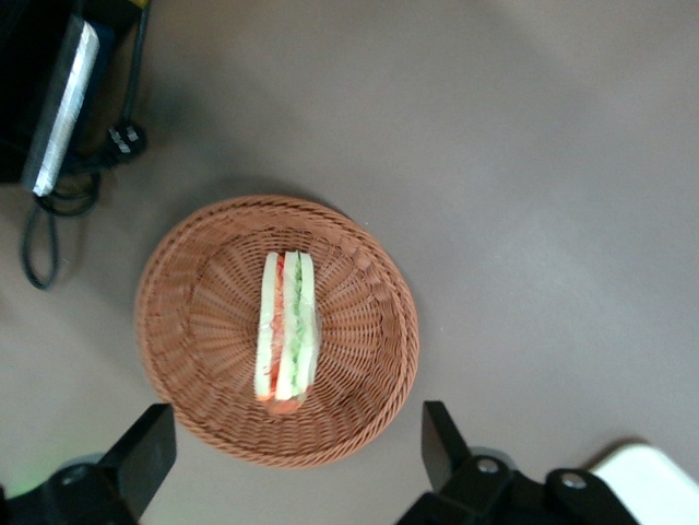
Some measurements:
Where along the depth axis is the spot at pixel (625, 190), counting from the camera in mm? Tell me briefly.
414 mm from the camera.
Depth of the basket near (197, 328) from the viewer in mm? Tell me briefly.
It's about 477 mm away.
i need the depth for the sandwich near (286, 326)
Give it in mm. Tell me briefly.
385 mm from the camera.
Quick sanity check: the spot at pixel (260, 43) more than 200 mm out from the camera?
yes
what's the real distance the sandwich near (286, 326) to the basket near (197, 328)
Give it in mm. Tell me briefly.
Approximately 148 mm.
